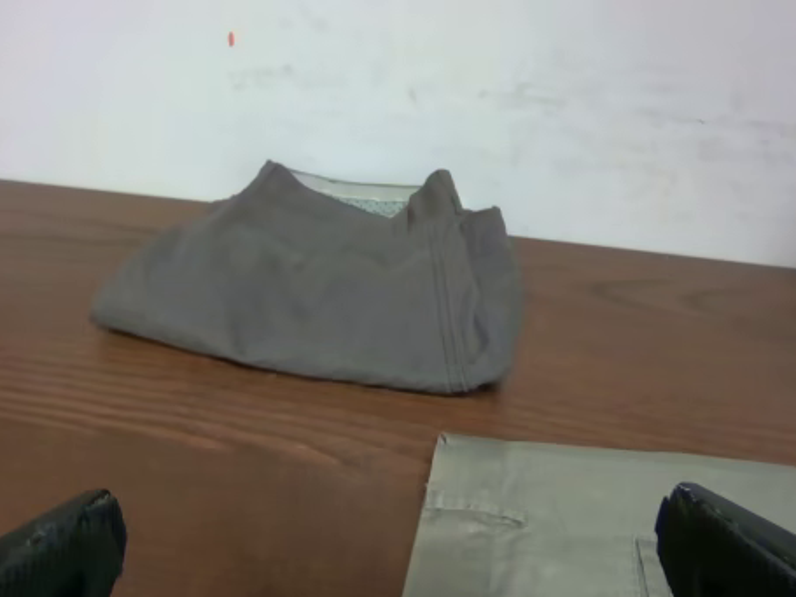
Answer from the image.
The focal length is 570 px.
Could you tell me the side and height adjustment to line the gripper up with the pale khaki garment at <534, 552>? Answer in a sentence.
Translate 7.2cm to the right and 15.9cm down.
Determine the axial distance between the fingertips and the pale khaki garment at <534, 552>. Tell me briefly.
13.3cm along the approach axis.
